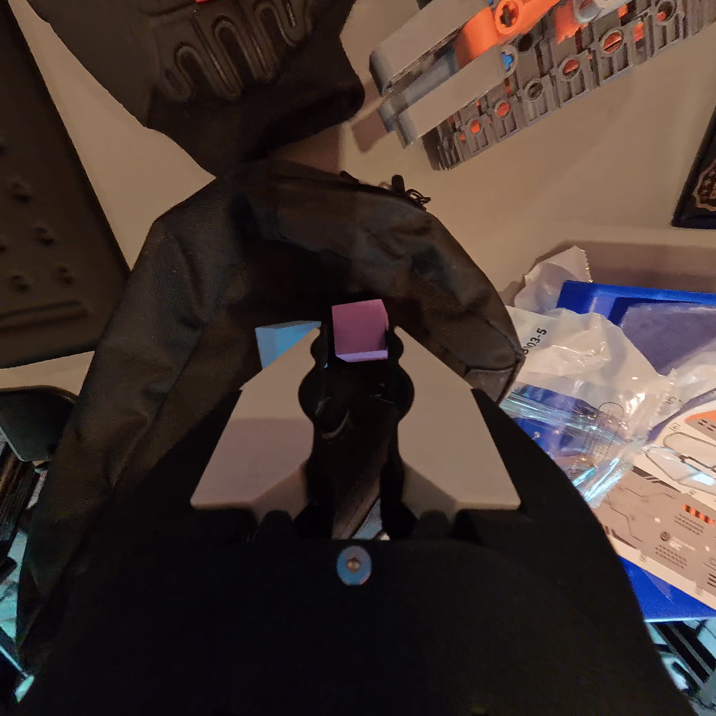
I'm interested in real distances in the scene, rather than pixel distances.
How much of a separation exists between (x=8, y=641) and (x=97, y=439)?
246 millimetres

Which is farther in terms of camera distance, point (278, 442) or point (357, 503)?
point (357, 503)

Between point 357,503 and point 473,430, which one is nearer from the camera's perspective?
point 473,430

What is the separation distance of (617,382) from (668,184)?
5.72 inches

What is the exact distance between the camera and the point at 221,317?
0.159 metres

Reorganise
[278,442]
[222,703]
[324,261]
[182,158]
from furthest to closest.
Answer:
1. [182,158]
2. [324,261]
3. [278,442]
4. [222,703]

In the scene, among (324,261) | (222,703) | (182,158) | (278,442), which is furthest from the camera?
(182,158)

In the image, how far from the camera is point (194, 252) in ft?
0.434

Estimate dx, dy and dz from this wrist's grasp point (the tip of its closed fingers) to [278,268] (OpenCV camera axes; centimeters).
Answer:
(-4.0, -3.0, -0.4)

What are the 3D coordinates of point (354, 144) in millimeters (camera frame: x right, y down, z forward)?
(-2, -124, 174)

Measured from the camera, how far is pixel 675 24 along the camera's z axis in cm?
10.1

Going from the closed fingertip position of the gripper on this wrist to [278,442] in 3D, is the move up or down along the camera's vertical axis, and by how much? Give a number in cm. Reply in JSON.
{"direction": "down", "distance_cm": 3.6}

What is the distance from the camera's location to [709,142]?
180 mm

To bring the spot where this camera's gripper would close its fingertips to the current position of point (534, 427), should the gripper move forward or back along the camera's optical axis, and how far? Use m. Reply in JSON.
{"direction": "forward", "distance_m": 0.032}

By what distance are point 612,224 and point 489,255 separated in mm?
83

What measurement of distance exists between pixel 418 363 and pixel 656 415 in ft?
0.496

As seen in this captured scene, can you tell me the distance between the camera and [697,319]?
6.37 inches

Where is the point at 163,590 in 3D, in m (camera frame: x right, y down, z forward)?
(-0.030, 0.036, 0.046)

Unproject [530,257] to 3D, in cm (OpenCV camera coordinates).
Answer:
(11.8, -6.8, 20.5)

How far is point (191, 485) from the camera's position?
65mm

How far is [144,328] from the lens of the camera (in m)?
0.145

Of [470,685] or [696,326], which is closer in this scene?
[470,685]

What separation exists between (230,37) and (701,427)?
0.325 metres

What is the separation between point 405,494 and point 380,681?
3.7 centimetres

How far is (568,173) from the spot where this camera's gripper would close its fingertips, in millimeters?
167

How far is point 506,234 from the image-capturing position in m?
0.198

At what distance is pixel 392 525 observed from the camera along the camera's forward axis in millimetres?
151
